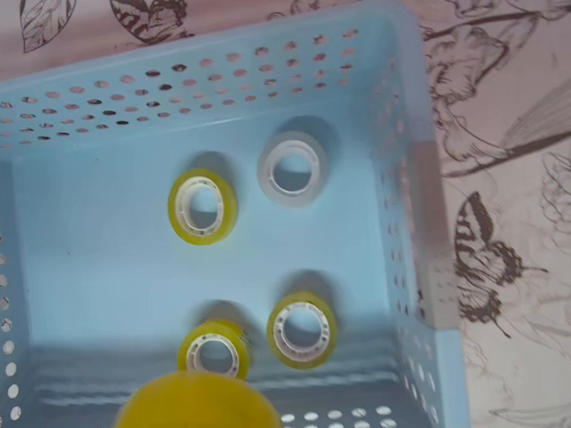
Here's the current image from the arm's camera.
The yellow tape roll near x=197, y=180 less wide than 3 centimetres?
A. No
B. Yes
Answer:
A
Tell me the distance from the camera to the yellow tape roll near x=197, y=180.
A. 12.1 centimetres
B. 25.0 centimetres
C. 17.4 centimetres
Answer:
B
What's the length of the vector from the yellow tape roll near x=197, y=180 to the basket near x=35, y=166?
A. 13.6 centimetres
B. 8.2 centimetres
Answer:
A
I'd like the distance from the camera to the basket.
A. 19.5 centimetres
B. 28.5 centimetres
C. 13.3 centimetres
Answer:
B
